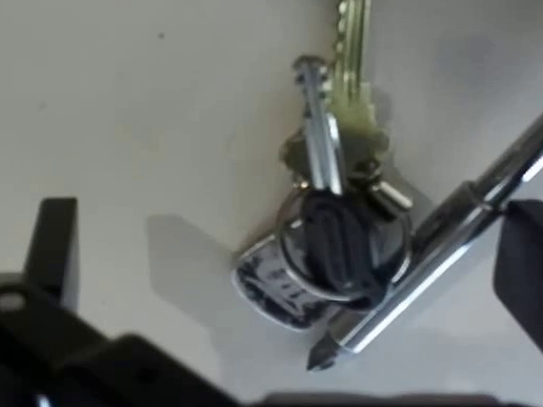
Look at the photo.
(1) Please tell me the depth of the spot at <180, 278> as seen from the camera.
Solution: Roughly 19.2 centimetres
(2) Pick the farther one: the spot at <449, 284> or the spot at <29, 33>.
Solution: The spot at <449, 284>
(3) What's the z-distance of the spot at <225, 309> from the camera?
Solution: Roughly 19.7 centimetres
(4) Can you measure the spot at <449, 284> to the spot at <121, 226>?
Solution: Roughly 7.9 centimetres
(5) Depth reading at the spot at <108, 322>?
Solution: Roughly 19.9 centimetres
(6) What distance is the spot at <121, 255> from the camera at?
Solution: Roughly 18.9 centimetres
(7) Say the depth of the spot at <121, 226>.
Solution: Roughly 18.4 centimetres
